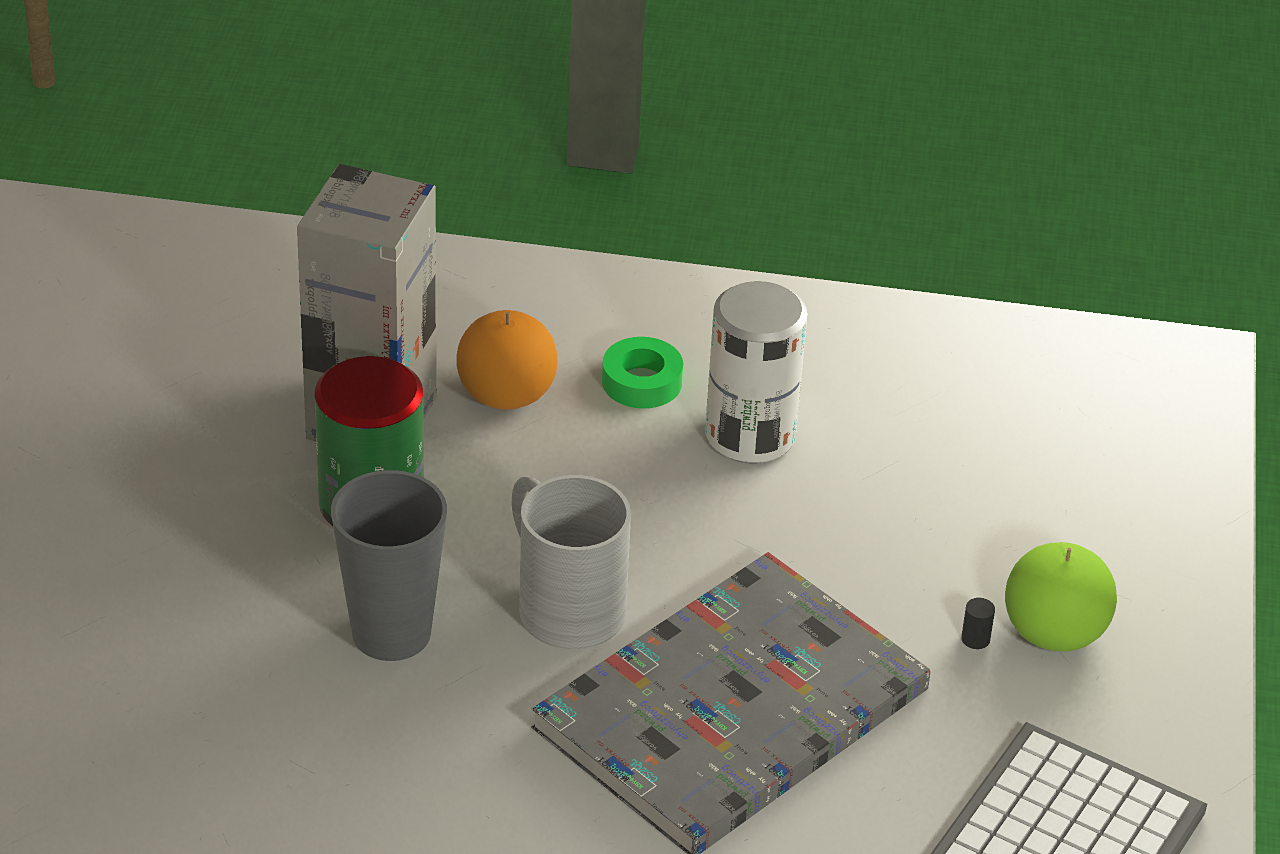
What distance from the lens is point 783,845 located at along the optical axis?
1.992 m

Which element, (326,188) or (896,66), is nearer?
(326,188)

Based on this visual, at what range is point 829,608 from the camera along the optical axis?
2127 millimetres

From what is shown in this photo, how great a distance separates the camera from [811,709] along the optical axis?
2.056 m

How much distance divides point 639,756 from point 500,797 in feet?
0.305

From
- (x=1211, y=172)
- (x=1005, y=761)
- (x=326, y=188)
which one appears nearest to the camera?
(x=1005, y=761)

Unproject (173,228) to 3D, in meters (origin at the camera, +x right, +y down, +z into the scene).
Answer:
(-0.363, -0.154, 2.440)

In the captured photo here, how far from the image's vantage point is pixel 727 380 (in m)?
2.214

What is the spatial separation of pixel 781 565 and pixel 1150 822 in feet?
1.049

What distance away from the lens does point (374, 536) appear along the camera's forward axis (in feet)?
6.881

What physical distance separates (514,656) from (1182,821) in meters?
0.454

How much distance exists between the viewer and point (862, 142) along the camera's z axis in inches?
154.77

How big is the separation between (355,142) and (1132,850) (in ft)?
6.948

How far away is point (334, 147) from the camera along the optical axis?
12.734ft

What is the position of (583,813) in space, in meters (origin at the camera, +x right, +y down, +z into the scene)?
(-0.036, 0.247, 2.005)

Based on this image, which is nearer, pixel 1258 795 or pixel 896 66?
pixel 1258 795

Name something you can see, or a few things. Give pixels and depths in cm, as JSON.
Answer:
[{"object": "book", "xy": [730, 702], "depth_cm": 205.8}]

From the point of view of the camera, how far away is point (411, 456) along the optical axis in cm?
215.3
